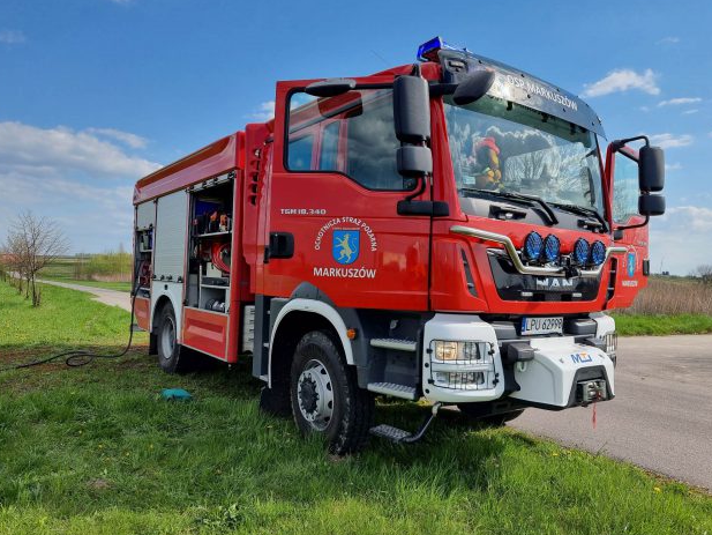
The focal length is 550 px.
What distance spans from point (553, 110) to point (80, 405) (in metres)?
5.11

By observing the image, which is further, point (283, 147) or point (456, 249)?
point (283, 147)

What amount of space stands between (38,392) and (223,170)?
10.0 feet

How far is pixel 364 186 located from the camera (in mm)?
4079

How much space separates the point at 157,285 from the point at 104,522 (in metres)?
5.32

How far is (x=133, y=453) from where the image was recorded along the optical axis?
163 inches

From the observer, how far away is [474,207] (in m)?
3.71

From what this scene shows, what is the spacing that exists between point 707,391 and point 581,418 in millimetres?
2882

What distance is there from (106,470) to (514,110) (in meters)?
3.94

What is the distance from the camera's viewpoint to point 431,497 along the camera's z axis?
3392 mm

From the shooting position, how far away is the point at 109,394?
5.77 metres

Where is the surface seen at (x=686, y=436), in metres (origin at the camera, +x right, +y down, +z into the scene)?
(3.16, 1.61, 5.30)

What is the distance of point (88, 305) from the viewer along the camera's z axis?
21.9m

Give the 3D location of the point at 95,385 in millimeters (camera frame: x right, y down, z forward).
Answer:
(-3110, 1403, 6610)

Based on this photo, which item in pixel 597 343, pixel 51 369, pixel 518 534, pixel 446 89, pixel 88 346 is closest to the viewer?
pixel 518 534

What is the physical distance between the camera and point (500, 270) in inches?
147

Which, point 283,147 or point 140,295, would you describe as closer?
point 283,147

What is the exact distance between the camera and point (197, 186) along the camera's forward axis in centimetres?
673

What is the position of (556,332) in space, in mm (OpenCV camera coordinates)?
(1543, 496, 4261)

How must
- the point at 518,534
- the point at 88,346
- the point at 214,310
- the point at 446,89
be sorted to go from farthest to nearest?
the point at 88,346
the point at 214,310
the point at 446,89
the point at 518,534

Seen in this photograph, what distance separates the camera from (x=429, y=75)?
3.91 m

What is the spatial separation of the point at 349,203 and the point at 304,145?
0.81 meters

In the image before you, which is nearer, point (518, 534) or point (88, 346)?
point (518, 534)
